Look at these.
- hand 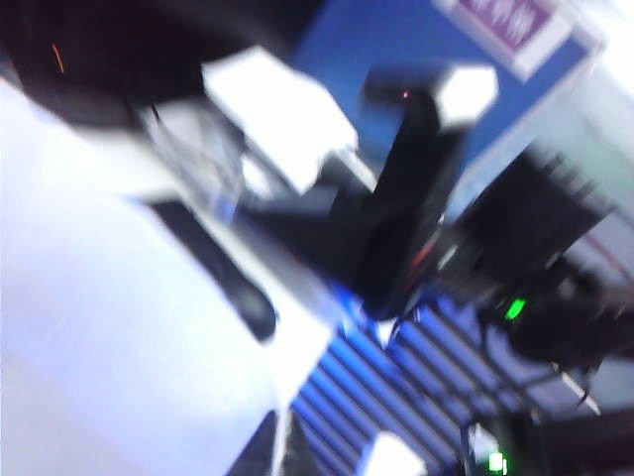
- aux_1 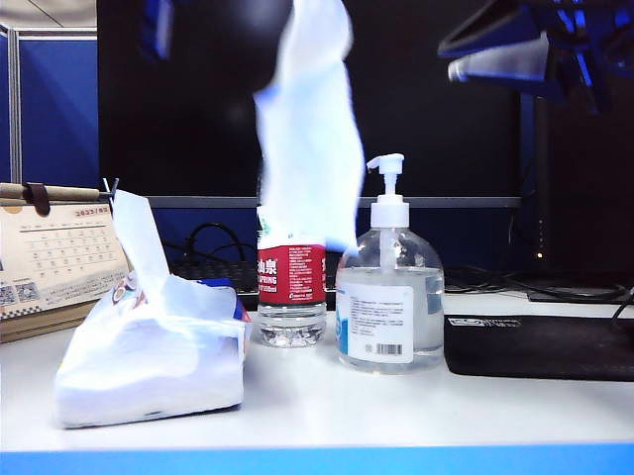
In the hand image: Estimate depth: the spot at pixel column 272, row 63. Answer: about 64.5 cm
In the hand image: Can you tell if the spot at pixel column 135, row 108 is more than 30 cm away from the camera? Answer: yes
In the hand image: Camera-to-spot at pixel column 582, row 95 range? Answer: about 65.9 cm
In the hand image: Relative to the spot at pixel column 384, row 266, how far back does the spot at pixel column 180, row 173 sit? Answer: about 36.2 cm
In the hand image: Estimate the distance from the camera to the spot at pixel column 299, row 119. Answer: about 61.2 cm
